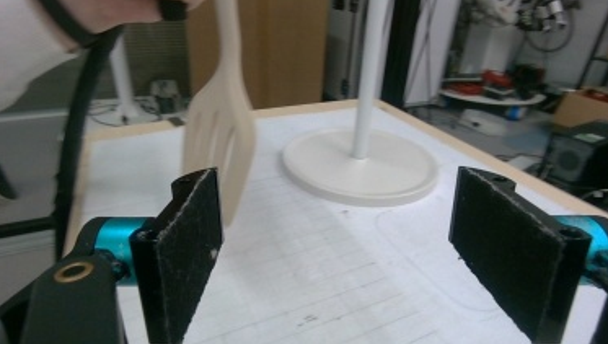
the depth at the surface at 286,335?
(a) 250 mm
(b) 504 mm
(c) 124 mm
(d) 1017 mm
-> (a)
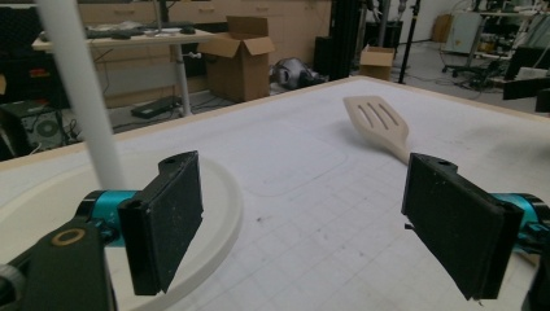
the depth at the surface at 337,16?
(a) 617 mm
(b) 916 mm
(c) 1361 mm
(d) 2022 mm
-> (c)
